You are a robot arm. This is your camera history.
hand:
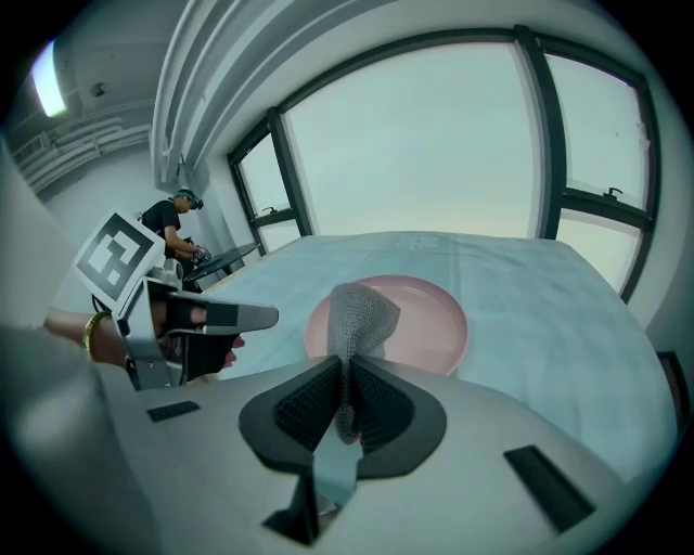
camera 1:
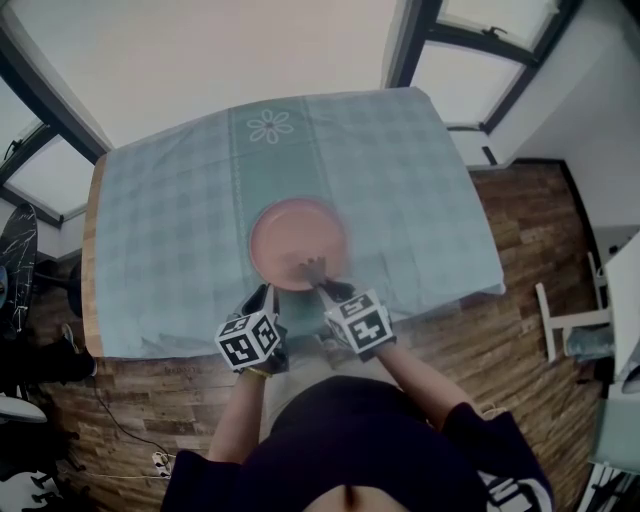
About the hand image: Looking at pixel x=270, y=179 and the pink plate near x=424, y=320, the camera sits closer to the pink plate near x=424, y=320.
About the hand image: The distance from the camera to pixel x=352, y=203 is 1092 millimetres.
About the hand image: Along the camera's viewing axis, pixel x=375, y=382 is 74 millimetres out.
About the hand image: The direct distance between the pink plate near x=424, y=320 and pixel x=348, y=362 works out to 200 millimetres.
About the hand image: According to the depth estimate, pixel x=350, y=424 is 92 millimetres from the camera.
